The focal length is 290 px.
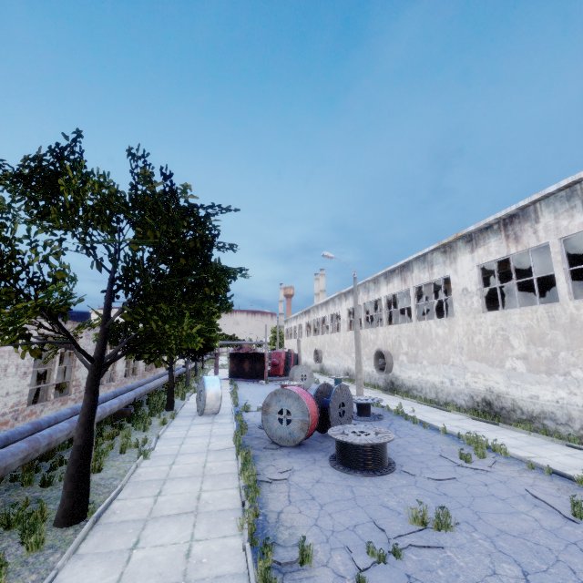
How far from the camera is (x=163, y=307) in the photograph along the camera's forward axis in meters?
6.58

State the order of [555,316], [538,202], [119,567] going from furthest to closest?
1. [538,202]
2. [555,316]
3. [119,567]

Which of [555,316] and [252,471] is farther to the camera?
[555,316]

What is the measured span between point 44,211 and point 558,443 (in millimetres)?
17822

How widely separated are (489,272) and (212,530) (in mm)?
19868

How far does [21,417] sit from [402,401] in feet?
67.1

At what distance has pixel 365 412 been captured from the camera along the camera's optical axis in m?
15.2

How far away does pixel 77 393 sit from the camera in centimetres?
1631

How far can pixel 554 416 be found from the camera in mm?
11922

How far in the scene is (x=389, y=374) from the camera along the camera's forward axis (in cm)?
2402

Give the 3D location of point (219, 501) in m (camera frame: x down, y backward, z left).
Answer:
(5.02, -6.97, 1.71)

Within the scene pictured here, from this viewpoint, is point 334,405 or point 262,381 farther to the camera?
point 262,381

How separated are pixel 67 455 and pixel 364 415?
1265cm

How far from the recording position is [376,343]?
26.2 metres

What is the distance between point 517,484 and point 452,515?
2.96 meters

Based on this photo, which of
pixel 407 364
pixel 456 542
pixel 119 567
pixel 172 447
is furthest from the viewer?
pixel 407 364

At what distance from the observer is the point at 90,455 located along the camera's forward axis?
21.2 ft

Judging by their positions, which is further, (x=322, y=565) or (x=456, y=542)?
(x=456, y=542)

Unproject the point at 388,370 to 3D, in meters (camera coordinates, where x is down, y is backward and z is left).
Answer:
(6.37, -23.56, -7.84)

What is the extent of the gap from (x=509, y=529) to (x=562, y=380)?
8779 millimetres

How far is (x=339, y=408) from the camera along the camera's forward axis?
1267 centimetres

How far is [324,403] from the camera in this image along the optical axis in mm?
12484

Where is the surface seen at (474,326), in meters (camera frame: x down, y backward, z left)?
(1.92, -15.97, -10.01)
